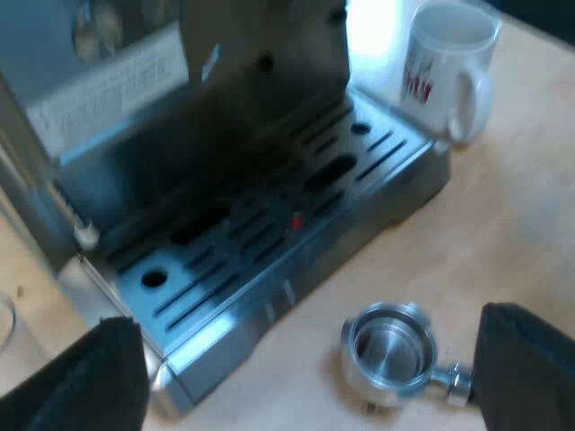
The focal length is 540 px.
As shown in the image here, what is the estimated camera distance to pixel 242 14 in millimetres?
249

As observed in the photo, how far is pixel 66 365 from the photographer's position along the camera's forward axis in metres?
0.093

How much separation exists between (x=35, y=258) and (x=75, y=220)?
9.7 cm

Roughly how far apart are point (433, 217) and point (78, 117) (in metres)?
0.351

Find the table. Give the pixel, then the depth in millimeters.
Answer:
[503, 233], 484 millimeters

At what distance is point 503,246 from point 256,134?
0.237 m

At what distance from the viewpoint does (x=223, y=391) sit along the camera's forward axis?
40.8cm

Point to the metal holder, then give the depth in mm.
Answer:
[388,352], 374 mm

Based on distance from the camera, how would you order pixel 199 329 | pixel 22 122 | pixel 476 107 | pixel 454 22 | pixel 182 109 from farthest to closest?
pixel 454 22
pixel 476 107
pixel 182 109
pixel 199 329
pixel 22 122

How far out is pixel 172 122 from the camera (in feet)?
1.336

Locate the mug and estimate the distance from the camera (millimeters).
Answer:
(449, 67), 497 millimeters

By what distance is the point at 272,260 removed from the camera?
16.09 inches

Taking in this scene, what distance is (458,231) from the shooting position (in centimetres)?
48.8

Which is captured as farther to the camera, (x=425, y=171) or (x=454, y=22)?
(x=454, y=22)

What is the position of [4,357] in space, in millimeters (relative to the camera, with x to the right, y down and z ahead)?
(-166, 73, 313)

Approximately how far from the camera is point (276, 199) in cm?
44.3

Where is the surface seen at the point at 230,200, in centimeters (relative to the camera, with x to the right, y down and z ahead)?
(-5.3, -2.3, 44.5)

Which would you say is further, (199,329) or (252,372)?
(252,372)

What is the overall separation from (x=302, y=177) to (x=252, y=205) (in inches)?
1.94

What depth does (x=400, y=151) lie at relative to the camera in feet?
1.535
